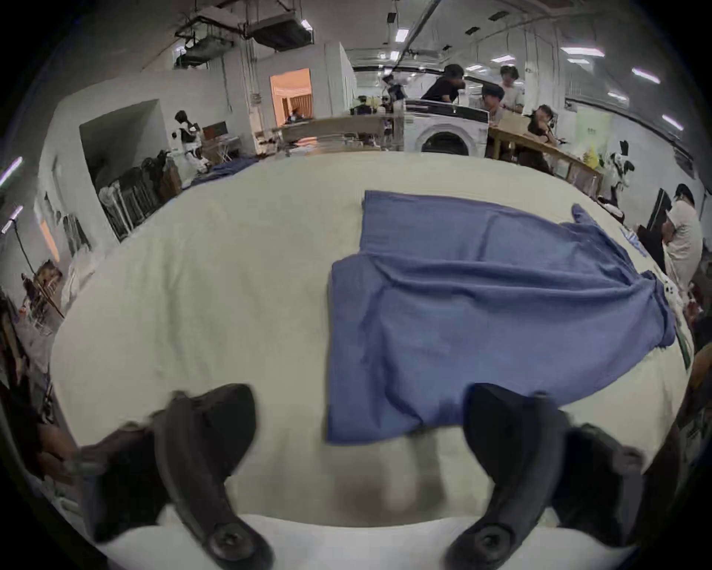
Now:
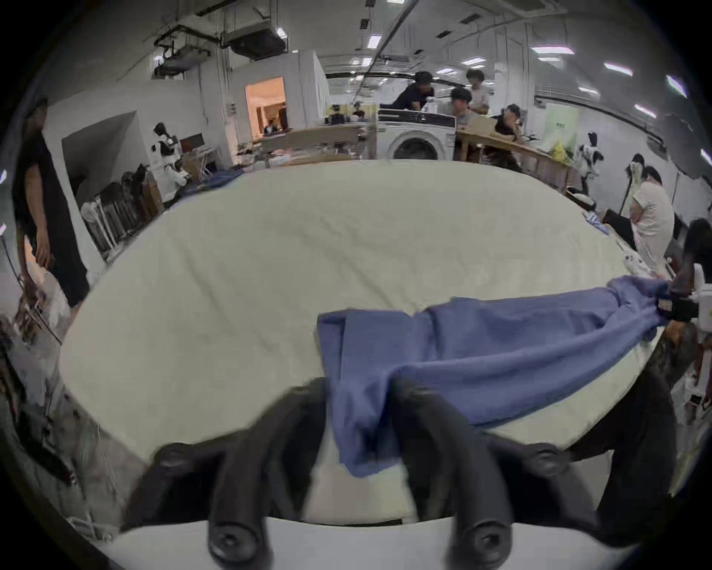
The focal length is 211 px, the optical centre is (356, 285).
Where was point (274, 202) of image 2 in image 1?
[279, 194]
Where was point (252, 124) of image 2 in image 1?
[277, 114]
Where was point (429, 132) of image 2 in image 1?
[460, 126]
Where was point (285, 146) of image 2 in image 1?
[308, 135]
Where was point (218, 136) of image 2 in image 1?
[243, 124]
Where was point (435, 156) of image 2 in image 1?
[466, 151]
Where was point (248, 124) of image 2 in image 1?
[273, 113]
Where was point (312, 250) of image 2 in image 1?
[310, 262]
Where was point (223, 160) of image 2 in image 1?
[247, 148]
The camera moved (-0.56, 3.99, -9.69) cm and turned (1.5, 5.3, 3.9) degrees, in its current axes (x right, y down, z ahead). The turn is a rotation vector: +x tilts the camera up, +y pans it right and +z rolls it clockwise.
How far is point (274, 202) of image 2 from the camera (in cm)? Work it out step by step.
Match in image 1: (279, 194)
Lens distortion: too large to triangulate
Depth: about 50.4 cm
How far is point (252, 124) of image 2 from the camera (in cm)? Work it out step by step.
Match in image 1: (277, 114)
Lens distortion: too large to triangulate
Depth: about 434.6 cm
